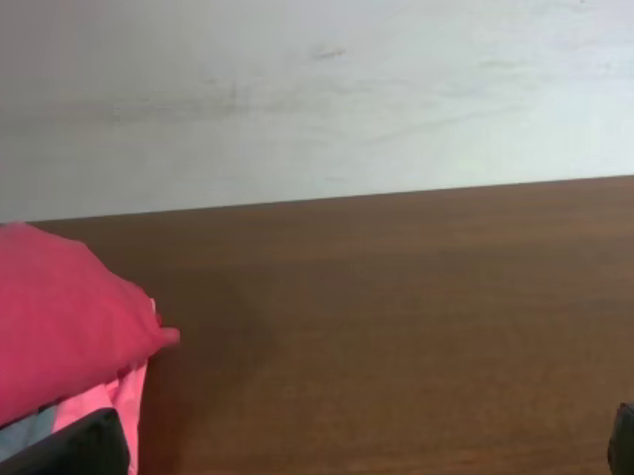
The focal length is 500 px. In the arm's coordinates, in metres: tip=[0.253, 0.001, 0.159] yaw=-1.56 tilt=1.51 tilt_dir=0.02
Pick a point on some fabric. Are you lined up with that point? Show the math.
Fabric: at (13, 325)
Where the gripper would land if it went straight down: below the picture
Gap right in the picture ≈ -0.178 m
Gap up in the picture ≈ 0.124 m
Picture right, in the arm's axes = (cos(yaw), sin(yaw)) = (cos(-1.56), sin(-1.56)) = (0.011, -1.000)
Picture up, in the arm's axes = (-sin(yaw), cos(yaw)) = (1.000, 0.011)
Move = gap right × picture right + gap up × picture up = -0.178 × (0.011, -1.000) + 0.124 × (1.000, 0.011) = (0.122, 0.179) m
New position = tip + move = (0.253, 0.001) + (0.122, 0.179) = (0.375, 0.180) m
Length of the move = √(0.122² + 0.179²) = 0.217 m
Lined up (within 0.02 m)? 0.217 ≥ 0.02, so no
